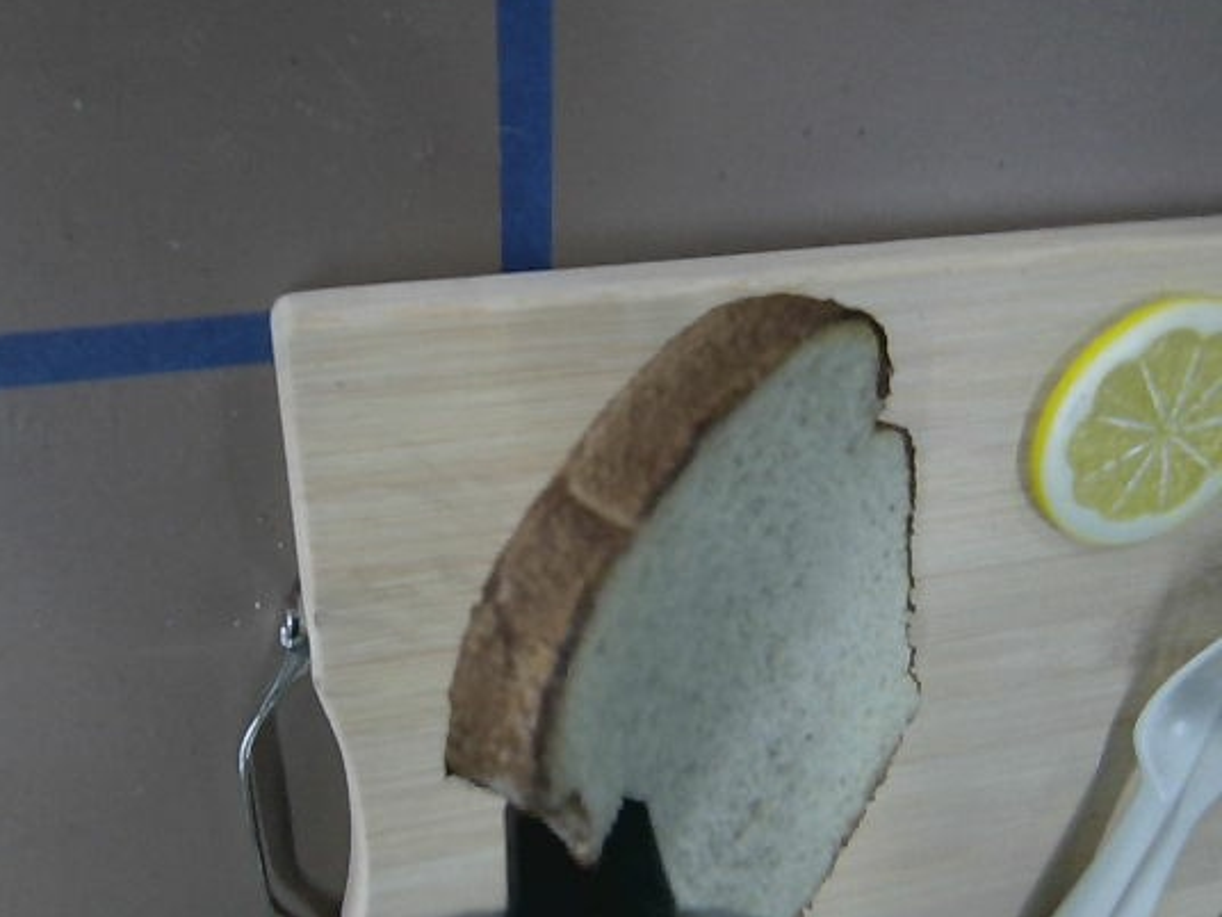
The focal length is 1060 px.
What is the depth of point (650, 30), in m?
0.187
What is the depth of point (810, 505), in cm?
15.1
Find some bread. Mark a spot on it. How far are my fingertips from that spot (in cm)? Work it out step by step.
Where the fingertips would meet: at (575, 863), depth ≈ 16.0 cm
Bread: at (687, 639), depth ≈ 14.7 cm
Ahead = object depth − fingertip depth = 14.7 − 16.0 = -1.3 cm
Right of the fingertips ≈ 1.5 cm
Down from the fingertips ≈ -3.6 cm
Straight-line distance = √(ahead² + right² + down²) = √((-1.3)² + 1.5² + (-3.6)²) = 4.1 cm
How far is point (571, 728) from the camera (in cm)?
13.6
